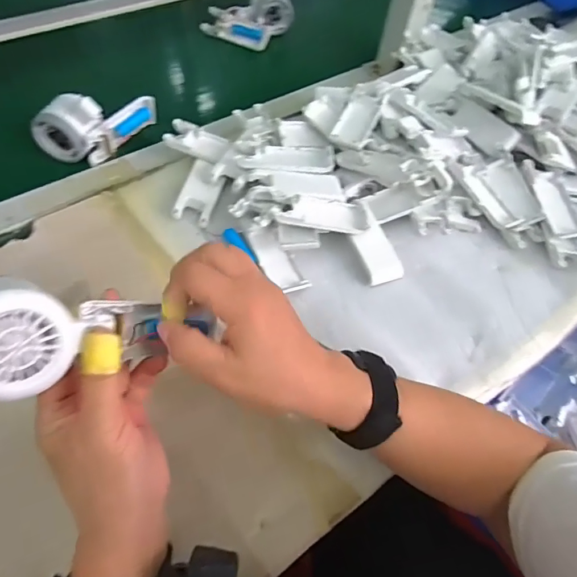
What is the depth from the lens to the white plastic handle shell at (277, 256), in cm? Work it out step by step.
Edge pixels: (253, 225), (295, 291)
Physical size across the view ≈ 8.1 cm
Size in pixels = √((295 − 253)² + (291 − 225)²) = 78 px
Focal length ≈ 450 px
Distance from the camera = focal length × physical size / size in pixels = 450 × 8.1 / 78 = 46.7 cm
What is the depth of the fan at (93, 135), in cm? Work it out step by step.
Edge pixels: (33, 118), (155, 123)
Physical size across the view ≈ 13.9 cm
Size in pixels = √((155 − 33)² + (123 − 118)²) = 122 px
Distance from the camera = focal length × physical size / size in pixels = 450 × 13.9 / 122 = 51.3 cm
